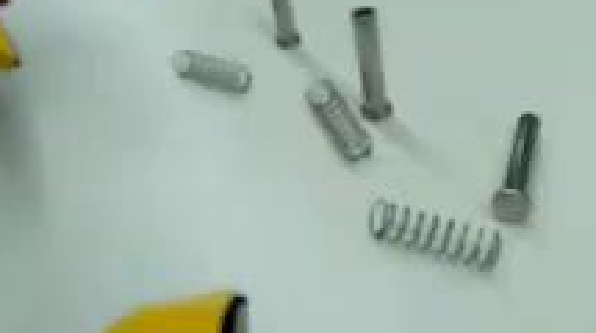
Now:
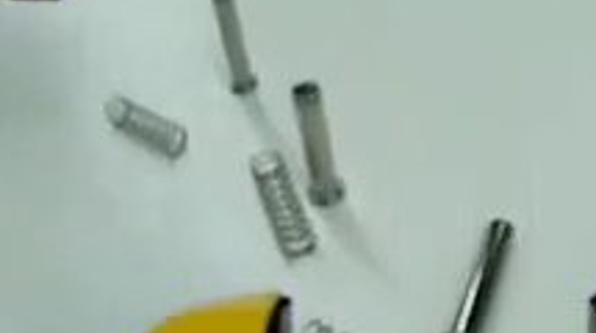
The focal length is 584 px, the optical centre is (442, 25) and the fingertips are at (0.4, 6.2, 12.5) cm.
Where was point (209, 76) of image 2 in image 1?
[258, 35]
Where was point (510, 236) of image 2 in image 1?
[538, 128]
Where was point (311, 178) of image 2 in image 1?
[365, 98]
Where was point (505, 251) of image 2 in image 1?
[535, 136]
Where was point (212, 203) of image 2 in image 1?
[275, 130]
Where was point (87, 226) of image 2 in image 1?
[164, 157]
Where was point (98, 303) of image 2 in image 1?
[181, 218]
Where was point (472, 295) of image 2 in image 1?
[516, 163]
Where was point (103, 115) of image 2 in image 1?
[169, 68]
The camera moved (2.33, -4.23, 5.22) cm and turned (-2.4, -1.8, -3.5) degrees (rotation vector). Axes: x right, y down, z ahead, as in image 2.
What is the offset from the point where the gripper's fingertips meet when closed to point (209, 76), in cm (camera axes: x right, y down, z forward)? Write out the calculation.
Match in image 1: (258, 35)
Lens distortion: large, but it has little effect on this depth
Without the rotation = (258, 35) rotated by (2.4, 1.8, 3.5) degrees = (278, 0)
Shift in y = 0 − 76 = -76 px
Pixels from centre = 0 − 25 = -25 px
Depth = (focal length × move down − pixels from centre × move ahead) / shift = (584 × (-4.23) − (-25) × 5.22) / (-76) = (-2470.32 − (-130.5)) / (-76) = -2339.82 / (-76) = 30.8 cm
Right of the camera ≈ -13.1 cm
Down from the camera ≈ 2.8 cm
Offset = (right, down, depth) − fingertips = (-13.1, 2.8, 30.8) − (0.4, 6.2, 12.5) = (-13.5, -3.4, 18.3) cm
Between the fingers? no
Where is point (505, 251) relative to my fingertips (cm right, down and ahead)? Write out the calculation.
Match in image 1: (535, 136)
Lens distortion: too large to triangulate
Depth ≈ 20.6 cm
Right of the camera ≈ 2.4 cm
Down from the camera ≈ 8.4 cm
Offset = (right, down, depth) − fingertips = (2.4, 8.4, 20.6) − (0.4, 6.2, 12.5) = (2.0, 2.2, 8.1) cm
Between the fingers? no
